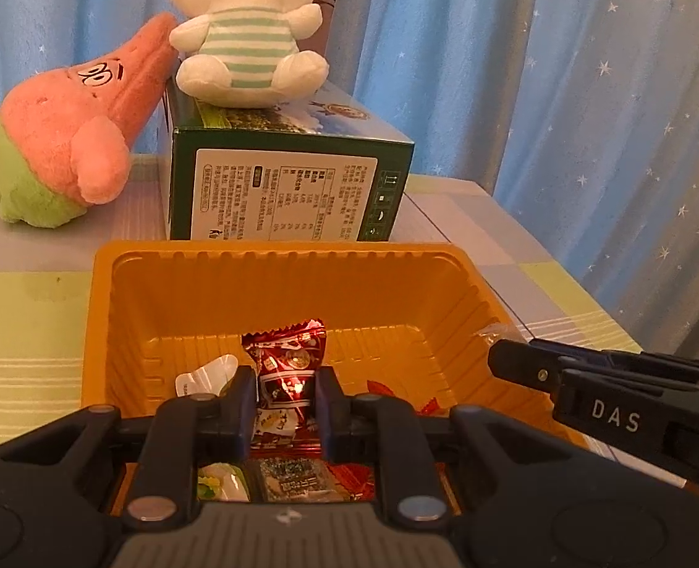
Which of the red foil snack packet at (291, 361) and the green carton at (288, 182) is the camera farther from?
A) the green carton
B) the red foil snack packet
A
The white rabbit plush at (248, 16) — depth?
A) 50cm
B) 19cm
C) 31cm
C
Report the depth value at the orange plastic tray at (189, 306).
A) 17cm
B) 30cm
B
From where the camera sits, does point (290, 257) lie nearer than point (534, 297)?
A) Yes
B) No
A
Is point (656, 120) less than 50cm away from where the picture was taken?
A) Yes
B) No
B
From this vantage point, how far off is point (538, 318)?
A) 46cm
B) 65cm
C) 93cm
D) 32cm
A
